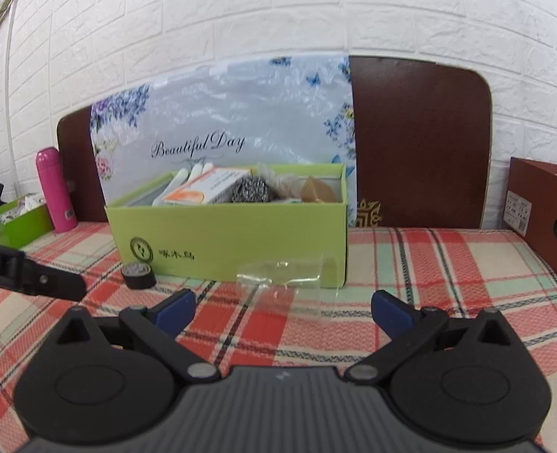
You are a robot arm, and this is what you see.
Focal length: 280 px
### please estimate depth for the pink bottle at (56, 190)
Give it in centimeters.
46.1 centimeters.

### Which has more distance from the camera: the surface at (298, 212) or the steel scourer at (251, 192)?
The steel scourer at (251, 192).

